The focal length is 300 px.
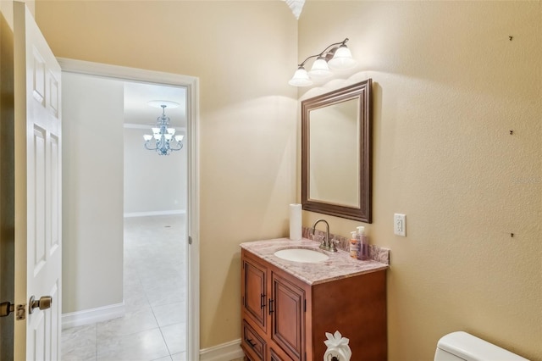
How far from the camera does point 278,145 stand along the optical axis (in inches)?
98.0

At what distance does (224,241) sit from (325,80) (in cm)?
143

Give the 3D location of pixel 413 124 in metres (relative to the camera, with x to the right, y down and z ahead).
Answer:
(0.76, -0.30, 1.58)

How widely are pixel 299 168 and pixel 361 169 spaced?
0.73 meters

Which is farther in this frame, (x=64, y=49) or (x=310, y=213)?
(x=310, y=213)

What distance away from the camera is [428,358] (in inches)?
59.0

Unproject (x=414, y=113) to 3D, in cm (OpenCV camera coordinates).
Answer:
(76, -35, 158)

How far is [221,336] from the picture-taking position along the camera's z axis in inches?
89.2

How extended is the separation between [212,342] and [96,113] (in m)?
2.30

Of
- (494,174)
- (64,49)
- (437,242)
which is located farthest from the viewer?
(64,49)

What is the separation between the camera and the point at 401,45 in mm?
1654

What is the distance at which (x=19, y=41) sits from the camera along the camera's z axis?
1.03 meters

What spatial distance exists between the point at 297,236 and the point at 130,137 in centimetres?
760

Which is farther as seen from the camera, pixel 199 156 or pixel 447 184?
pixel 199 156

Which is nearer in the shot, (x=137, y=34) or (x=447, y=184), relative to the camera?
(x=447, y=184)

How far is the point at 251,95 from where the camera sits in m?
2.37

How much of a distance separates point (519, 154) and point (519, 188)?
132 mm

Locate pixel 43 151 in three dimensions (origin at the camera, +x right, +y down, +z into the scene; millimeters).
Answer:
(-1017, -131, 1336)

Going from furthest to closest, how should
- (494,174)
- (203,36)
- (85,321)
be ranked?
(85,321) → (203,36) → (494,174)

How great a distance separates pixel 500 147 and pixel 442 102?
34 cm

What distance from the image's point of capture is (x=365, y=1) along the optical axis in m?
1.88

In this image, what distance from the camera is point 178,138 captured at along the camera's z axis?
675cm

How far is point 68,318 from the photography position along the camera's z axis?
8.95 ft
